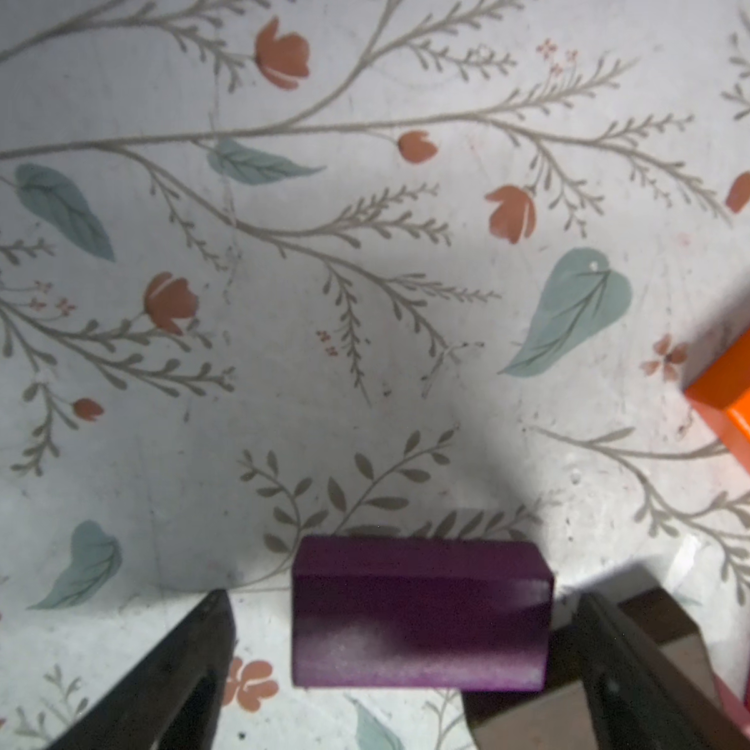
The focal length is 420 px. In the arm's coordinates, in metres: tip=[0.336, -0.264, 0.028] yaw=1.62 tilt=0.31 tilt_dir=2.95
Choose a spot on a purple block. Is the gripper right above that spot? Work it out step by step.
Purple block: pixel (418, 615)
Where the gripper would land: (407, 613)
Offset right in the image ≈ 0.003 m
Offset up in the image ≈ 0.001 m
Image right, in the arm's axes = (cos(yaw), sin(yaw)) = (cos(1.62), sin(1.62)) = (-0.049, 0.999)
Image up, in the arm's axes = (-sin(yaw), cos(yaw)) = (-0.999, -0.049)
Move = offset right × image right + offset up × image up = 0.003 × (-0.049, 0.999) + 0.001 × (-0.999, -0.049) = (-0.001, 0.003) m
New position = tip + move = (0.336, -0.264) + (-0.001, 0.003) = (0.335, -0.261) m
Distance to move = √((-0.001)² + 0.003²) = 0.003 m
Lined up (within 0.02 m)? 0.003 < 0.02, so yes
